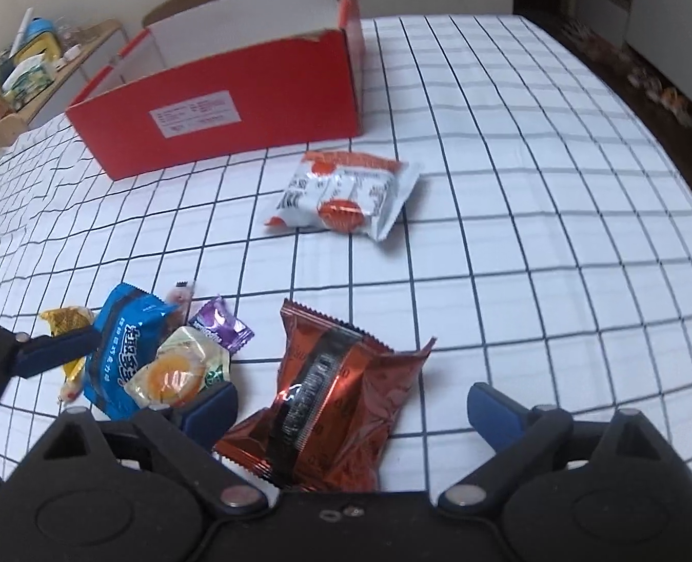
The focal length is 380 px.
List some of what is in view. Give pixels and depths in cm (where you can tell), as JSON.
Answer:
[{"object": "purple sweet", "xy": [219, 327], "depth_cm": 23.7}, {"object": "red-brown foil packet", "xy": [343, 384]}, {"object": "yellow sweet", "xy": [63, 319], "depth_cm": 21.9}, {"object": "red box", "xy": [219, 101], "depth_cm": 28.2}, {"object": "white-and-orange packet", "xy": [348, 194], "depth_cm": 24.6}]

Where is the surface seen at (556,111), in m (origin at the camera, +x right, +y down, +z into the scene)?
(0.209, -0.172, 0.313)

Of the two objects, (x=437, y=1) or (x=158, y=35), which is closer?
(x=158, y=35)

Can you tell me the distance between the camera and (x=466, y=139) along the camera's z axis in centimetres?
30.2

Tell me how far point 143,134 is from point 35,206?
9.52 inches

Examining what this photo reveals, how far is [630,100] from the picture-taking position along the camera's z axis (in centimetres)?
148.0

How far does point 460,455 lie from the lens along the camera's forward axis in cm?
17.6

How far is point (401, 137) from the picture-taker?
0.313m

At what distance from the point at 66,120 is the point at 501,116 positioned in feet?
2.300

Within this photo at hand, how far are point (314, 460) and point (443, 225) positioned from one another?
0.577ft

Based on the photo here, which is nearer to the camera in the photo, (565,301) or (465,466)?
(465,466)

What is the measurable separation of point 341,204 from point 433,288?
7.9 cm

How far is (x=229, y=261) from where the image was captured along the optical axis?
0.880 ft

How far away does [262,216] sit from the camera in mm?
287

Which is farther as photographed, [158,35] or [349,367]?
[158,35]

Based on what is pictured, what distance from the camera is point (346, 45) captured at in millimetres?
242

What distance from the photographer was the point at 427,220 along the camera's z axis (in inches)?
10.24

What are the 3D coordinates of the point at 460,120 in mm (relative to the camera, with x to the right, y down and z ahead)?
(103, -147, 316)
